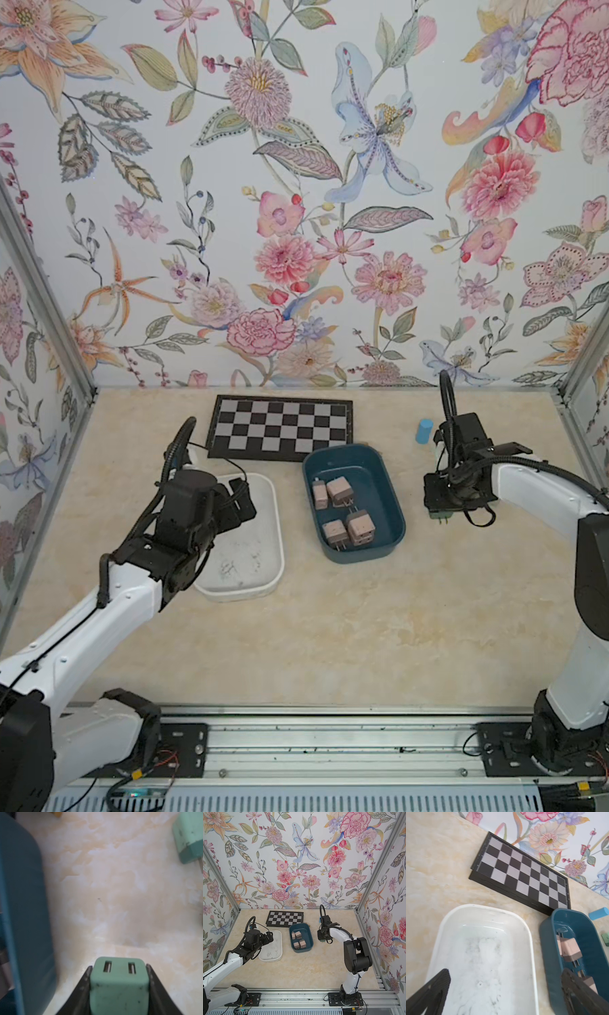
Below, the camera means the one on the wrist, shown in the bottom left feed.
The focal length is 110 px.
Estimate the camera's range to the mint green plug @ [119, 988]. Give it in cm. about 6.4 cm
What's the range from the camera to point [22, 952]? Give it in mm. about 100 mm
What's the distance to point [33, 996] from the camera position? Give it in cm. about 10.8 cm
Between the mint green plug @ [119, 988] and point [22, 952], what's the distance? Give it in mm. about 81 mm
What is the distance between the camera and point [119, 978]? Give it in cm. about 6.5 cm
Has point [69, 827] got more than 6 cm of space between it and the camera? yes
